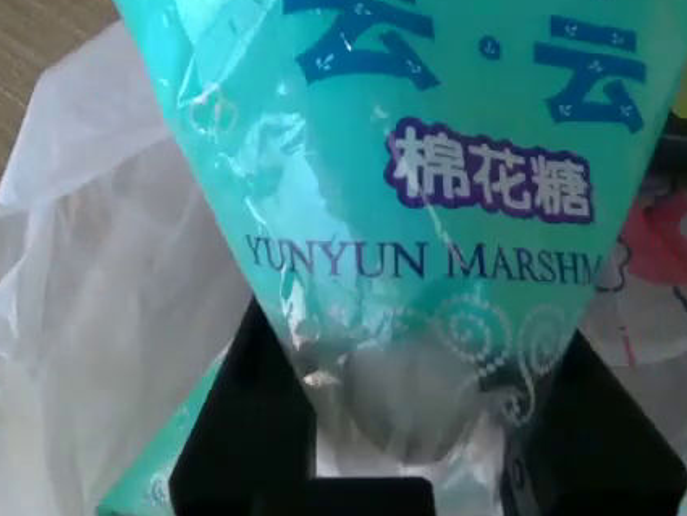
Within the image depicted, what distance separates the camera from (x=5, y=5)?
0.189 metres

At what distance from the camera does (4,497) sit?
162 mm

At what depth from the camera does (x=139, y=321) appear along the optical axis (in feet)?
0.513

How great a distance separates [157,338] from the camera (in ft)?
0.508

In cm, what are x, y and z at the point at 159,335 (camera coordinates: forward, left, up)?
(15.5, 5.4, -2.3)

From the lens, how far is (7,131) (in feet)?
0.595

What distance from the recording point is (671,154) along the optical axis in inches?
6.58

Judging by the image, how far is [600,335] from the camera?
0.547ft

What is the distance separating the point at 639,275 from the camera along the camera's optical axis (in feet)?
0.556

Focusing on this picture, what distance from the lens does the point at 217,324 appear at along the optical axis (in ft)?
0.523
